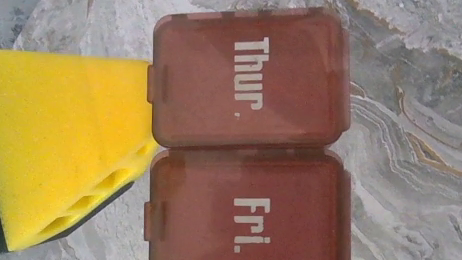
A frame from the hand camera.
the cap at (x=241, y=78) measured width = 0.027 meters.
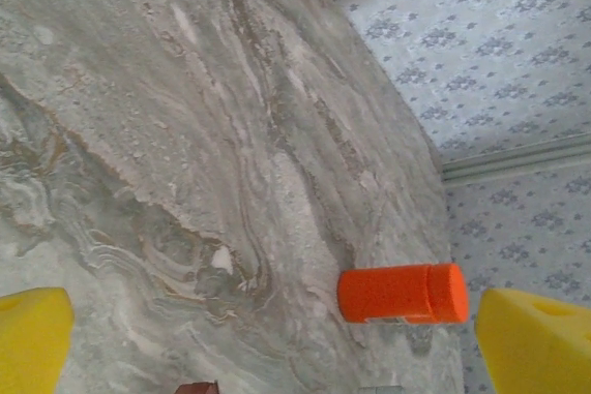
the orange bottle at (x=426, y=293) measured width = 0.046 meters.
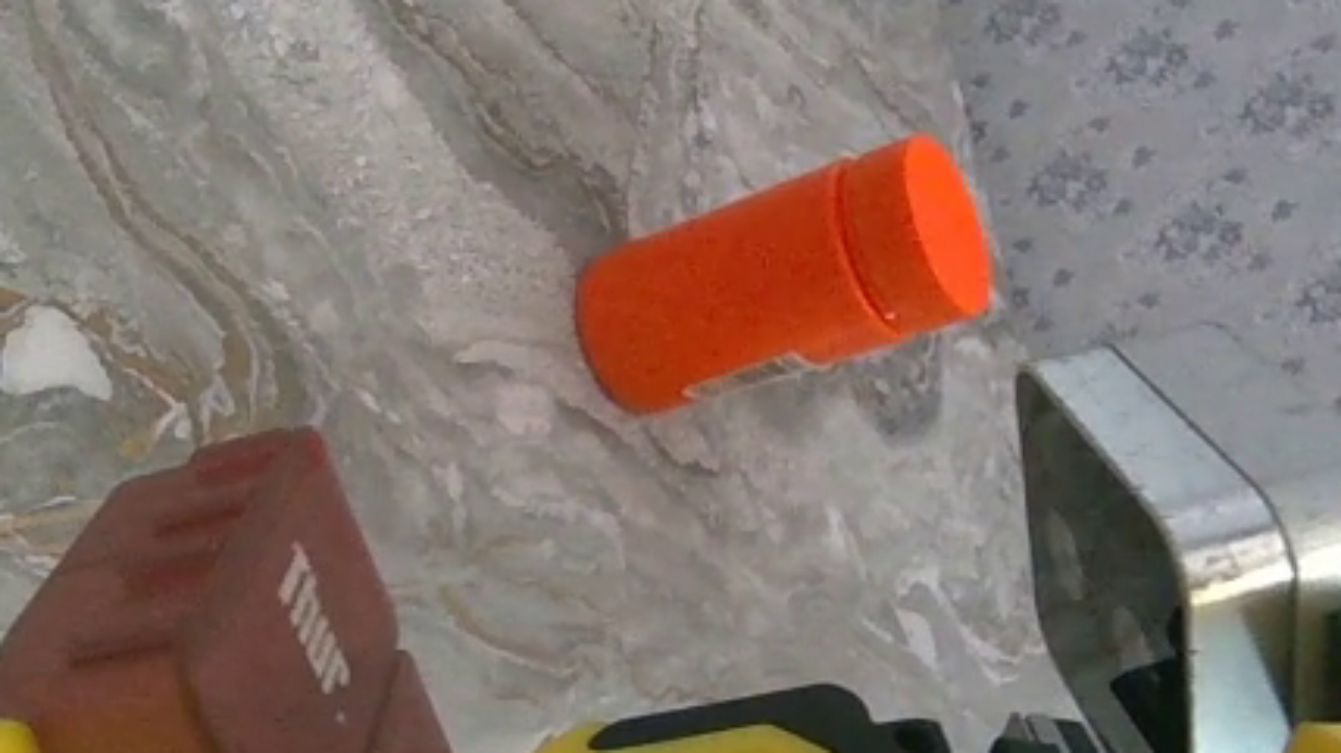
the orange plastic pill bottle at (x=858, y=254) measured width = 0.049 meters.
